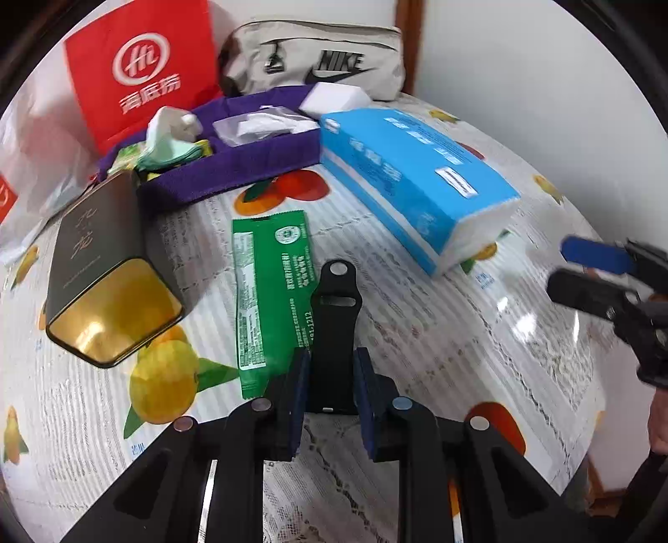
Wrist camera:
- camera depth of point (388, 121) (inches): 6.8
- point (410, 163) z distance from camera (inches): 5.5
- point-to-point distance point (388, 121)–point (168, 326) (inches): 8.7
